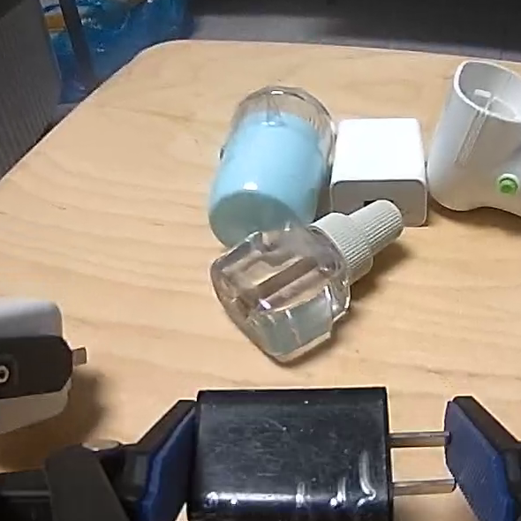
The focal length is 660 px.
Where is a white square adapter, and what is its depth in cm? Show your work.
Location: (377, 172)
Endpoints: (332, 172), (426, 172)
Span in pixels = 426 - 332 = 94 px
Actual span ≈ 3.9 cm
Distance from the camera = focal length * actual span / span in pixels = 660 * 3.9 / 94 = 27.4 cm
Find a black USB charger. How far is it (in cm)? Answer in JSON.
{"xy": [291, 464], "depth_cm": 12.3}
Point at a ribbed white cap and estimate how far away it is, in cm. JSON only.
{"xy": [365, 237], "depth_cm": 24.9}
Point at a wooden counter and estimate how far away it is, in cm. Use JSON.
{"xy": [141, 203], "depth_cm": 31.5}
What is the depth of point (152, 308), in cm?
26.1
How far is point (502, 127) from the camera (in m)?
0.243
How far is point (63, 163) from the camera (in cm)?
35.2
